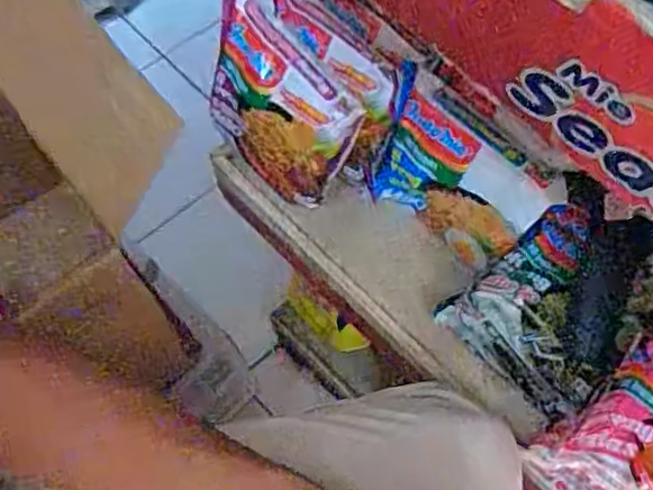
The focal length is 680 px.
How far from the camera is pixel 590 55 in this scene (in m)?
0.200

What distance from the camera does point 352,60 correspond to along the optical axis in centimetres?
56.3

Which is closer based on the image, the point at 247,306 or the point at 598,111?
the point at 598,111

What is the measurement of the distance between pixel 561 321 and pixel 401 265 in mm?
160

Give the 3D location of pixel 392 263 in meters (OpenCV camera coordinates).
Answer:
(0.061, 0.017, 0.608)

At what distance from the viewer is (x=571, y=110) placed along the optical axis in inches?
8.67

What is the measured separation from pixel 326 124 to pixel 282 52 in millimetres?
75

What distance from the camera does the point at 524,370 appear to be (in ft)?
1.676

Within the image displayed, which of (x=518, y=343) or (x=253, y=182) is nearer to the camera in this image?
(x=518, y=343)

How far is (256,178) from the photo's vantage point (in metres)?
0.643

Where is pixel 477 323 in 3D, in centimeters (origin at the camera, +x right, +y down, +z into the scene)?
(12.2, 6.3, 53.1)

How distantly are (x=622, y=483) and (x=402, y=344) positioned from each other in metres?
0.213

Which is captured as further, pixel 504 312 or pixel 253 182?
pixel 253 182

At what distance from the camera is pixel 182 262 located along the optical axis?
4.145 ft

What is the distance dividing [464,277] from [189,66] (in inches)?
40.55

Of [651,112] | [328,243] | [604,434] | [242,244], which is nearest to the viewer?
[651,112]

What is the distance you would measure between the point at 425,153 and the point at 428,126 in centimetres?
2.4

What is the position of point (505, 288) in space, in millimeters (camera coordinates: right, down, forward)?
(139, 33, 510)

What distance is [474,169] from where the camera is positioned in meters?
0.526

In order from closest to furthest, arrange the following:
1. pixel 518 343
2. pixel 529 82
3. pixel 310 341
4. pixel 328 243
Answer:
pixel 529 82, pixel 518 343, pixel 328 243, pixel 310 341

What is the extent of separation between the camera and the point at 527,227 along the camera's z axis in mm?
512

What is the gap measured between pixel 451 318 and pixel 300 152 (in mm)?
186

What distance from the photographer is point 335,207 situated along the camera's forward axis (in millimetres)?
628
